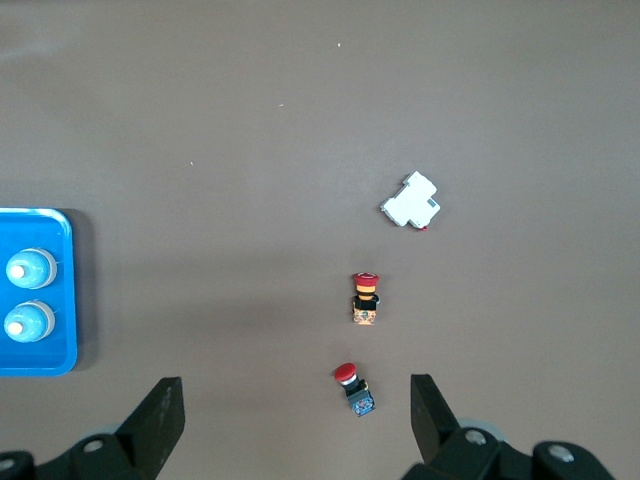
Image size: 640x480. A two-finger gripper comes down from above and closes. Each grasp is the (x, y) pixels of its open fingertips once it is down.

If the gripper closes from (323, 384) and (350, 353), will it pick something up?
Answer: No

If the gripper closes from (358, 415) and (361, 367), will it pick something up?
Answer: Yes

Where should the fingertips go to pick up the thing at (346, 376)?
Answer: [[340, 394], [371, 377]]

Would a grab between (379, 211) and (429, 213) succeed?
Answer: No

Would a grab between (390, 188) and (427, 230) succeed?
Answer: Yes

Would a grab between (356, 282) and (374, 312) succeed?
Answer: No

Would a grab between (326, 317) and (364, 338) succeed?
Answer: No

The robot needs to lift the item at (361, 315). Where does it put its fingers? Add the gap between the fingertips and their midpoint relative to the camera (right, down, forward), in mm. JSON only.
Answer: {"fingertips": [[347, 295], [383, 299]], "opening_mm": 58, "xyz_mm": [69, 89, 619]}

